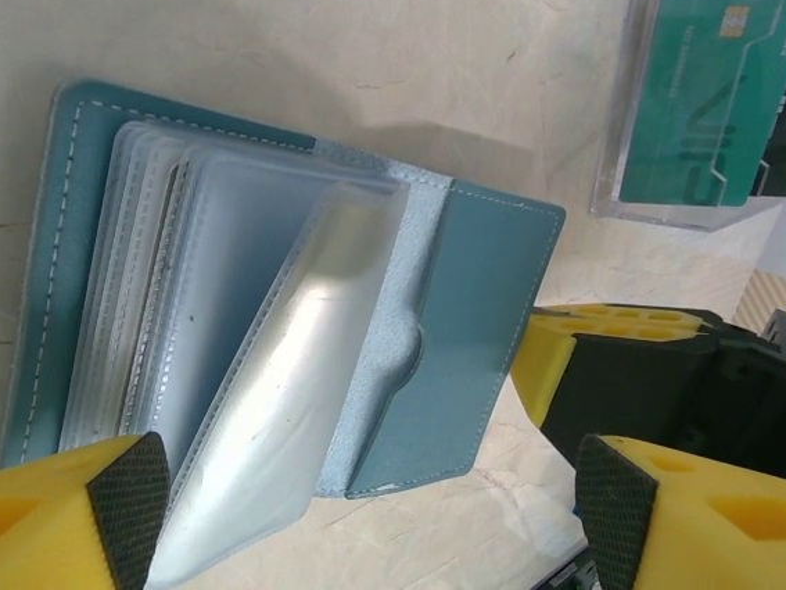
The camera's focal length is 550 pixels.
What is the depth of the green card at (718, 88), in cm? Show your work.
Actual size: about 5.4 cm
Edge pixels: (647, 73), (780, 101)
Size in pixels = sqrt((780 - 647)^2 + (101 - 73)^2) = 136 px
Distance = focal length * actual size / size in pixels = 550 * 5.4 / 136 = 21.8 cm
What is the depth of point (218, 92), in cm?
11.2
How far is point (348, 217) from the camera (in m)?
0.112
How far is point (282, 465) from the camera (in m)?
0.127
